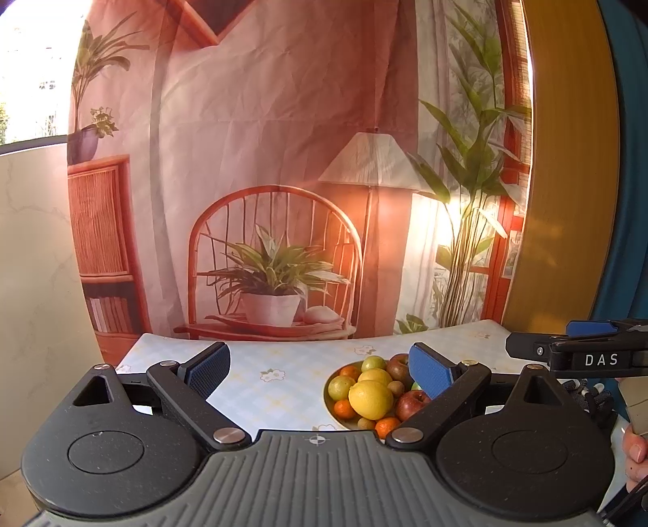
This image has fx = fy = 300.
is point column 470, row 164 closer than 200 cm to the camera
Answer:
Yep.
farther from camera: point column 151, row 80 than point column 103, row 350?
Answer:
Nope.
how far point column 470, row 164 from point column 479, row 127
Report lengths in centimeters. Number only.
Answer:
10.7
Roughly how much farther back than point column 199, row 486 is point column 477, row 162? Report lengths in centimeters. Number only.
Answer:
61.8
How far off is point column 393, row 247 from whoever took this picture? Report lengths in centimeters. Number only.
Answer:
71.0
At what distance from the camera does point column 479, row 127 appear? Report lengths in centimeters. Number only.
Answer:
62.8
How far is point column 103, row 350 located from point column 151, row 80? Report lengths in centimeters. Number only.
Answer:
71.7
